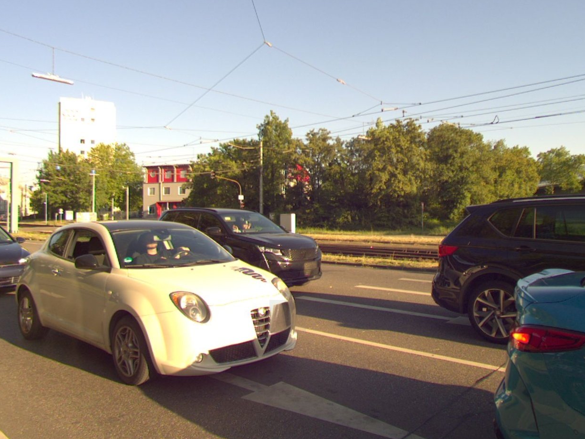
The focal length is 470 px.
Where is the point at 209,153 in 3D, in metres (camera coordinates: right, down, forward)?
(-11.25, -8.83, 65.44)

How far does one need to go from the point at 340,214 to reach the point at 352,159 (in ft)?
32.5

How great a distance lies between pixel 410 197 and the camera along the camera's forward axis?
4688 centimetres

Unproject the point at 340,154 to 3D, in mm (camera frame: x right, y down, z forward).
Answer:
(6083, -7933, 58518)

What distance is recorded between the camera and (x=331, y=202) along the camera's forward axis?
2066 inches

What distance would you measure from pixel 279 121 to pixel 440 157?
23.9 m

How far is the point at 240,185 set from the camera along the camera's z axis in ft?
224

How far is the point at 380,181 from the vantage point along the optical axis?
45.7 m

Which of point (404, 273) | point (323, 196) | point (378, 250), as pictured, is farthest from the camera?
point (323, 196)

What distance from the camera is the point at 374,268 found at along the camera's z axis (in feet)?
45.1

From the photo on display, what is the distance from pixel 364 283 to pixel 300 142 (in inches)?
1825

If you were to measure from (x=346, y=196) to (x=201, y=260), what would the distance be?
48.0 metres

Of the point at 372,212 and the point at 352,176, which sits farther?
the point at 352,176

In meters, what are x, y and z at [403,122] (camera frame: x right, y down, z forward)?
(11.28, -9.51, 46.95)

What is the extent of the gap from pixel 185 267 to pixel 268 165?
58.1m

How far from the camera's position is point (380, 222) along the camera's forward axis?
48.0 meters

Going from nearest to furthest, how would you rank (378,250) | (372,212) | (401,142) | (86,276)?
1. (86,276)
2. (378,250)
3. (401,142)
4. (372,212)

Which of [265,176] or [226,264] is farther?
[265,176]

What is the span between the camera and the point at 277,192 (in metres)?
62.9

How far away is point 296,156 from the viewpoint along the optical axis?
55.1 metres

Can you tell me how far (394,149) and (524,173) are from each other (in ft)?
68.7

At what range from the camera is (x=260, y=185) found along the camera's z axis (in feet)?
202

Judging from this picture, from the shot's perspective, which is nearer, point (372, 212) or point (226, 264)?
point (226, 264)
